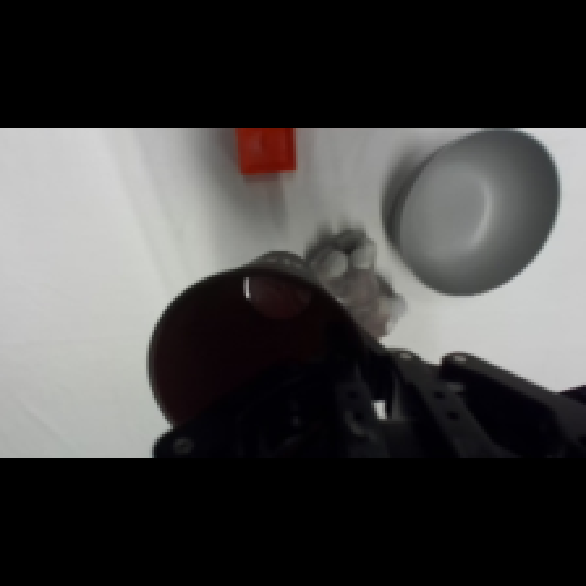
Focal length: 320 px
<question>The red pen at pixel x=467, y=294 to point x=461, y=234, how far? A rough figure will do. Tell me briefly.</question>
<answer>This photo doesn't show any red pen.</answer>
